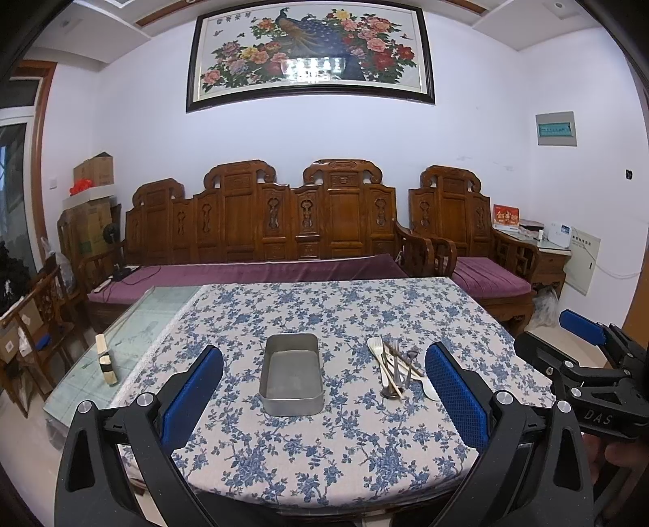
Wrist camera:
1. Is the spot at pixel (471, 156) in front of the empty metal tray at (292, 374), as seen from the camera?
no
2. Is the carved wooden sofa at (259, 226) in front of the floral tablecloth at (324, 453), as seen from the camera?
no
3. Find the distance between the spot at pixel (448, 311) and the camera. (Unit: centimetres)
76.1
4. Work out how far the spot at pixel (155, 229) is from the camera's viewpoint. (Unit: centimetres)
156.9
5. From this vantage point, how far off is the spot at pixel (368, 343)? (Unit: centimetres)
60.7
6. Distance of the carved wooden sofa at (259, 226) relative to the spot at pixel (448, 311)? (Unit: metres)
1.263
